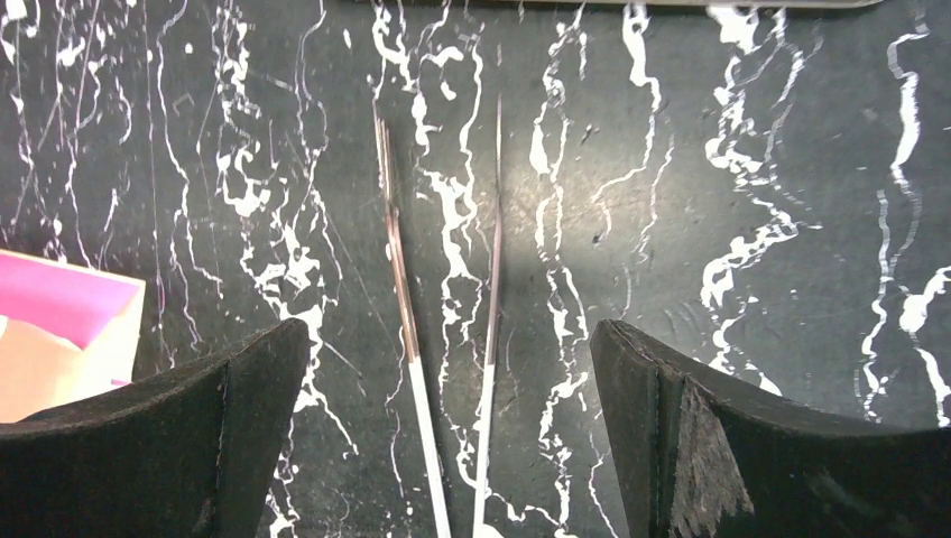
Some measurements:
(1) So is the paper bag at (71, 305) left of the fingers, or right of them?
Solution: left
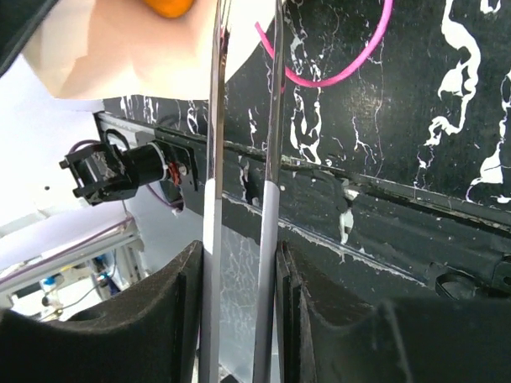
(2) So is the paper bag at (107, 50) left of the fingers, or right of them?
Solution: left
